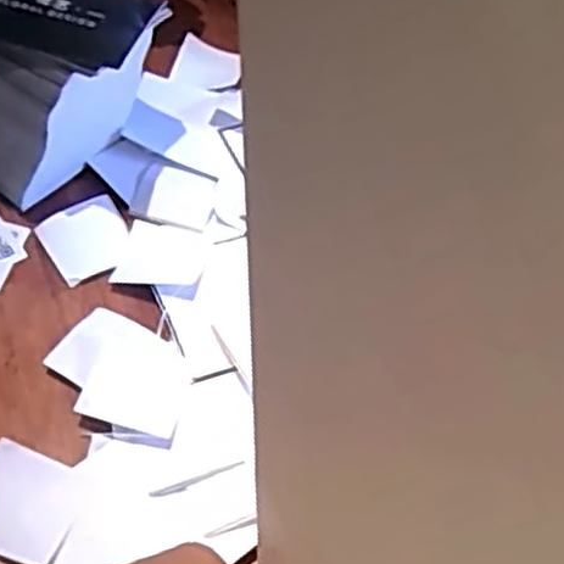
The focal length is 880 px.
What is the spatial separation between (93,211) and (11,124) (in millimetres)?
64

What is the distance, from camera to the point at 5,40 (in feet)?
1.355

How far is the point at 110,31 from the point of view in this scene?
0.418 meters

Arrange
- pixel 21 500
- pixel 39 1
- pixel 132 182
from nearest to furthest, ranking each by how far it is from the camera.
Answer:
pixel 21 500
pixel 39 1
pixel 132 182

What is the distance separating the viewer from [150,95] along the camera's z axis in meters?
0.525

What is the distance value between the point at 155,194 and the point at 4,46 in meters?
0.115

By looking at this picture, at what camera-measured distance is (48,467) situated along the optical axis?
376mm

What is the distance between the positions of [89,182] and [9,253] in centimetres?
6.3

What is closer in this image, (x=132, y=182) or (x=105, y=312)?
(x=105, y=312)

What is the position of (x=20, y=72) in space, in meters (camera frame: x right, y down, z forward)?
(-0.129, -0.103, 0.413)

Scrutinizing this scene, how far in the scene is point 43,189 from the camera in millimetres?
459

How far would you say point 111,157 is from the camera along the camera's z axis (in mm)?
489

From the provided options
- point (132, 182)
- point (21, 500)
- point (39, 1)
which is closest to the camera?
point (21, 500)

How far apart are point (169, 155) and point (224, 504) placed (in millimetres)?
205

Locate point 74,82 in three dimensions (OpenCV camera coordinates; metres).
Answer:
(-0.099, -0.096, 0.407)

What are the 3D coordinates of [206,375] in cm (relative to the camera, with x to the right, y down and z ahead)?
(-3.6, 4.3, 41.4)

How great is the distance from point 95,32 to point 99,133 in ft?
0.209

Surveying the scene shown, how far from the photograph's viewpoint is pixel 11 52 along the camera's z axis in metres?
0.411

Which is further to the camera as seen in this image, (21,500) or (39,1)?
(39,1)

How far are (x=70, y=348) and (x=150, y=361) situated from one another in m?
0.039

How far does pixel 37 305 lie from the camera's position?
1.396 feet

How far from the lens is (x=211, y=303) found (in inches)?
17.06
